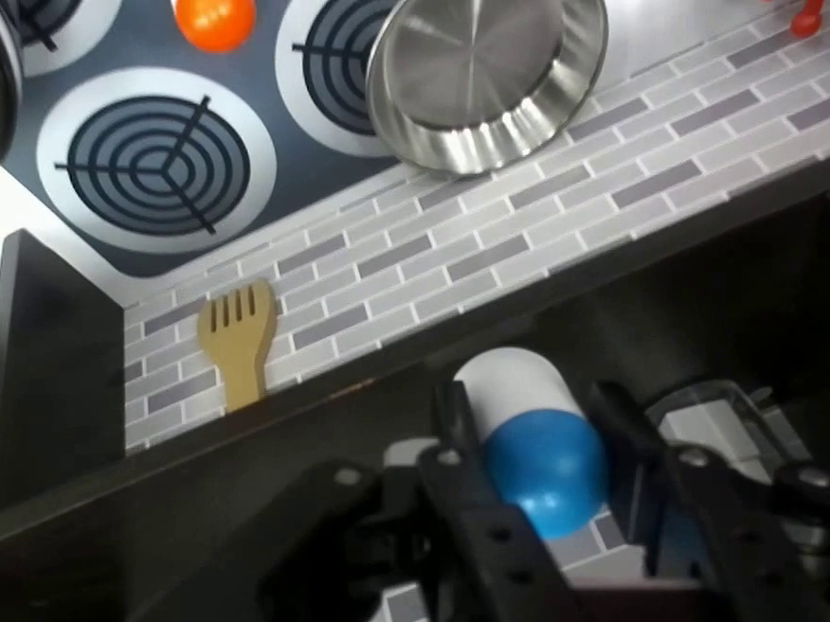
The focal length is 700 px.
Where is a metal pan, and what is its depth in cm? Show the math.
Location: (481, 69)
Opposite edges: (367, 87), (591, 87)
Size in the image = 591 - 367 = 224 px
Actual size ≈ 11.9 cm
Distance = focal length * actual size / size in the image = 700 * 11.9 / 224 = 37.2 cm
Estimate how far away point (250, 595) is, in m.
0.091
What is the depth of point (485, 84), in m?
0.365
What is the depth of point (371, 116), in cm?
34.7
